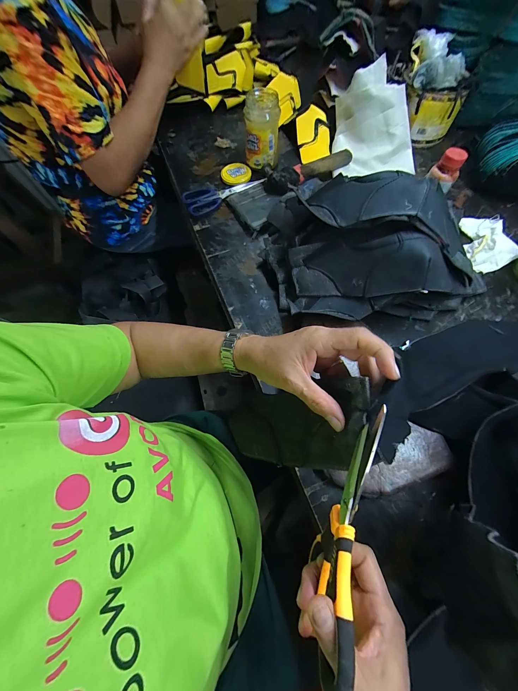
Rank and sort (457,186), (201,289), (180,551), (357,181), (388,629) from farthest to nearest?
(201,289)
(457,186)
(357,181)
(180,551)
(388,629)

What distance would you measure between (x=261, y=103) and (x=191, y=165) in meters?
0.228

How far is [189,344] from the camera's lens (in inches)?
12.50

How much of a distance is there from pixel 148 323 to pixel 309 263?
0.884 ft

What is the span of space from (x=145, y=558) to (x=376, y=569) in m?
0.187

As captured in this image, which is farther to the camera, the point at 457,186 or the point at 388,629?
the point at 457,186

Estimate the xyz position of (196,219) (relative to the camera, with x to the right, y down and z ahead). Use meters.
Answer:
(-0.139, -0.281, 0.556)

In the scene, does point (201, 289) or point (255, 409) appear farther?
point (201, 289)

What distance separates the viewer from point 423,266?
332 mm

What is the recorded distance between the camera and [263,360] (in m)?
0.252

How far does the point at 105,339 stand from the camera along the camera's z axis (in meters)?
0.293

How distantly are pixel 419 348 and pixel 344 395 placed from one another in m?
0.175

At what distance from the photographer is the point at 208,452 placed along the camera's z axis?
384mm

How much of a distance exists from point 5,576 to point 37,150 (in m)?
0.779

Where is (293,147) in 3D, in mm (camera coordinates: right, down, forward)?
(88, -507, 640)

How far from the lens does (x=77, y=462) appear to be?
0.190 meters

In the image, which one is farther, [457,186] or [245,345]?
[457,186]

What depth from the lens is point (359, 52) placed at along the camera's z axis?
0.556m

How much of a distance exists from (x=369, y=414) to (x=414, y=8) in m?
1.019

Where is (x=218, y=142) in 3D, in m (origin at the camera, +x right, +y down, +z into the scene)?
(-0.109, -0.547, 0.674)

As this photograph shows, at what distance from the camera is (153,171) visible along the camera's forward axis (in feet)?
2.574

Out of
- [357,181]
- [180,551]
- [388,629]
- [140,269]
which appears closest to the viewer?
[388,629]

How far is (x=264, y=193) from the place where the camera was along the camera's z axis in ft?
1.824
